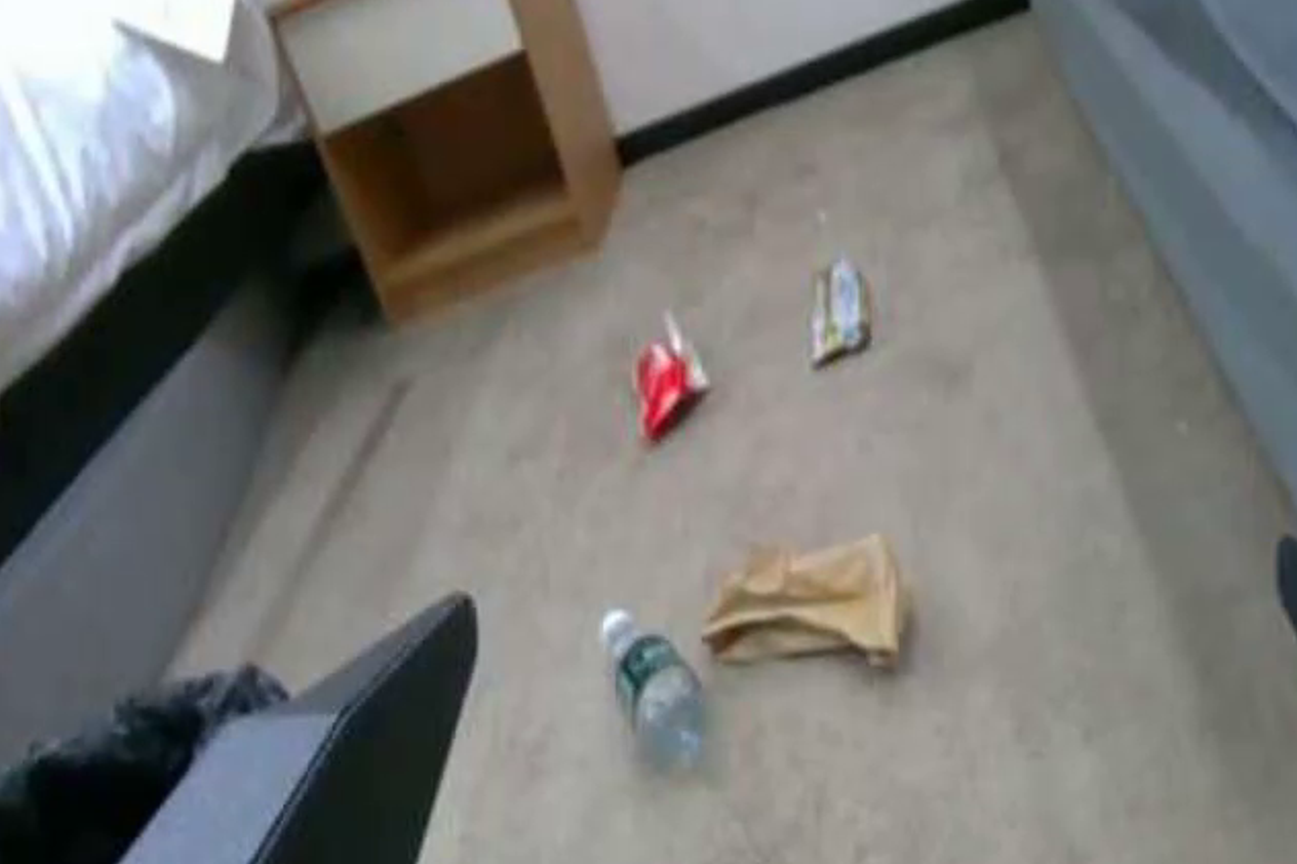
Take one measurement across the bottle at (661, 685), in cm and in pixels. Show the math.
Real size ≈ 6.8 cm
Edges: (617, 700), (699, 673)
Size in pixels = sqrt((699 - 617)^2 + (700 - 673)^2) = 86 px
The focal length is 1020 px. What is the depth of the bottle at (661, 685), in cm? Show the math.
Distance = focal length * real size / size in pixels = 1020 * 6.8 / 86 = 80.7 cm
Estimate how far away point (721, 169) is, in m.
1.82
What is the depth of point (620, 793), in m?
0.83
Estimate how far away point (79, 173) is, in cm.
118.2
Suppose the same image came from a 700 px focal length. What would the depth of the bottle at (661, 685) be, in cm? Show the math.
Distance = focal length * real size / size in pixels = 700 * 6.8 / 86 = 55.3 cm
